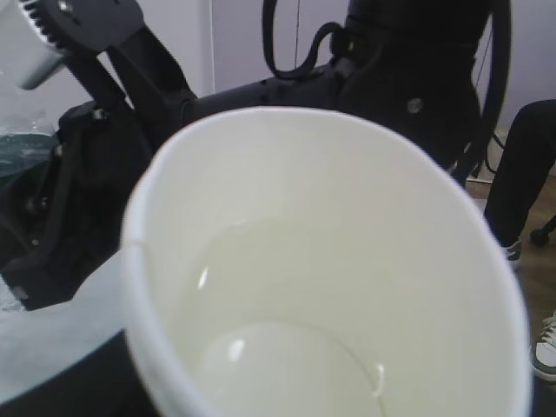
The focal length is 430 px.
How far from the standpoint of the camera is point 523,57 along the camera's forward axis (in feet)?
5.81

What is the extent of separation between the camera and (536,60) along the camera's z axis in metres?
1.77

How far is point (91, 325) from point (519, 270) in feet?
5.21

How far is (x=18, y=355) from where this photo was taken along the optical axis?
0.748 feet

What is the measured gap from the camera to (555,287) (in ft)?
4.72

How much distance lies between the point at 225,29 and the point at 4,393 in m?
1.68

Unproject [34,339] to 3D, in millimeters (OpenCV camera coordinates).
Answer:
(-134, 80, 238)

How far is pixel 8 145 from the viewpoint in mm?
424

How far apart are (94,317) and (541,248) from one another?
176.3 cm

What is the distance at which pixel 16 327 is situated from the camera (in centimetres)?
23.8

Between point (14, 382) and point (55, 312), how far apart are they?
4.7 cm

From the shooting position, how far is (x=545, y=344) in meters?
1.14

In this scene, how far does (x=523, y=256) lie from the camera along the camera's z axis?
1574mm

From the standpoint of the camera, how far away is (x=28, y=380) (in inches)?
8.50

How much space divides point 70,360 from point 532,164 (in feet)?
4.51

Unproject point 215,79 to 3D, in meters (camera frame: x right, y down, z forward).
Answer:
(-0.264, -0.486, 1.814)

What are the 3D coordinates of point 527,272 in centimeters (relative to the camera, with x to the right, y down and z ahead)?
(86.9, 27.2, 150.3)

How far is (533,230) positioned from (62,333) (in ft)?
5.97
